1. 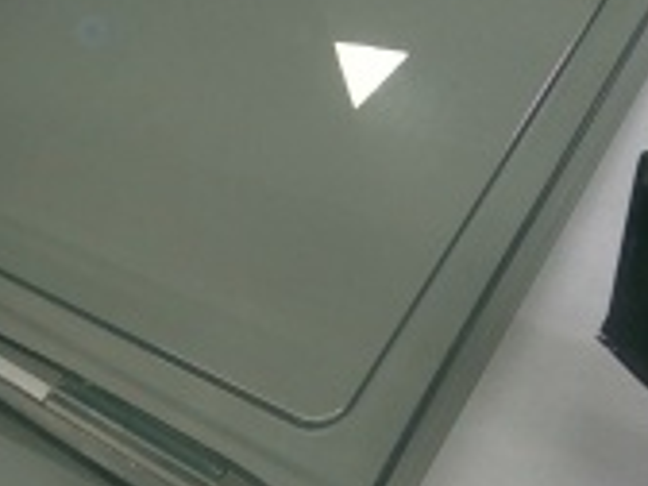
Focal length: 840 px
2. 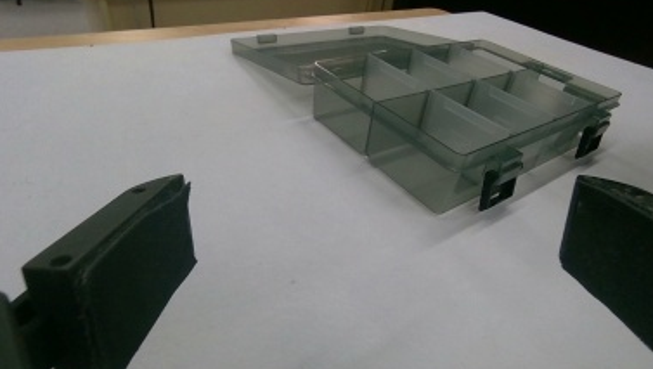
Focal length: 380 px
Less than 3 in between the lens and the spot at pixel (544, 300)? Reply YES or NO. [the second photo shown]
NO
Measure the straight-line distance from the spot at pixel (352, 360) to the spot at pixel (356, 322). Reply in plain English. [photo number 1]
roughly 0.3 in
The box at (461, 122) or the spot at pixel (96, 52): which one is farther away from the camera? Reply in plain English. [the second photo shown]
Probably the spot at pixel (96, 52).
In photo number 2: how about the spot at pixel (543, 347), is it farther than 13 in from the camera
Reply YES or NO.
NO
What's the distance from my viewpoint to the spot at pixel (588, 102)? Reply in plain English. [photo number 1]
The depth is 6.1 in.
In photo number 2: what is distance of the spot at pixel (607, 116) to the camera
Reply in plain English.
10.4 in, roughly.
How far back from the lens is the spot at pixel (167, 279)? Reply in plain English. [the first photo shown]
Estimated at 6.5 in.
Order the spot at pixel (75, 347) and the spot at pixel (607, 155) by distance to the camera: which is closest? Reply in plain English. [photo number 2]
Looks like the spot at pixel (75, 347).
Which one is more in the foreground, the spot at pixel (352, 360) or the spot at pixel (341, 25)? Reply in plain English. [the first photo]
The spot at pixel (352, 360) is closer.
